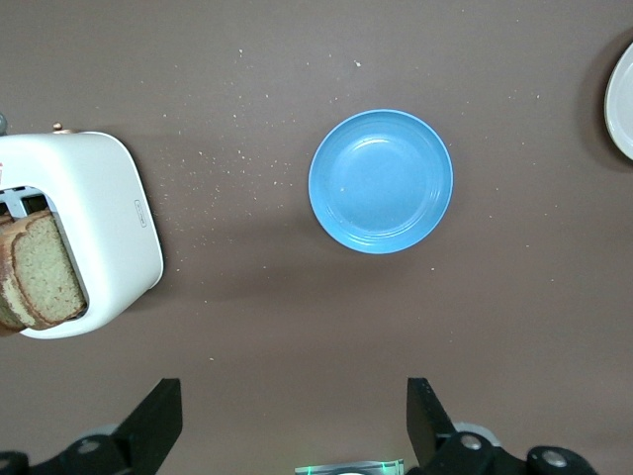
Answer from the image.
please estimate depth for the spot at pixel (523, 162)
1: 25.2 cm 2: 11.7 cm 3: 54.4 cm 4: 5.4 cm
3
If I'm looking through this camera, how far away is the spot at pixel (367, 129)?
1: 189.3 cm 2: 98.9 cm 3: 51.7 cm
3
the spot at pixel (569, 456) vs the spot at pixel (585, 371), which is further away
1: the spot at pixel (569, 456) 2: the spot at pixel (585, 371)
2
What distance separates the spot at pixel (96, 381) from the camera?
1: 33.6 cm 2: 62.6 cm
2
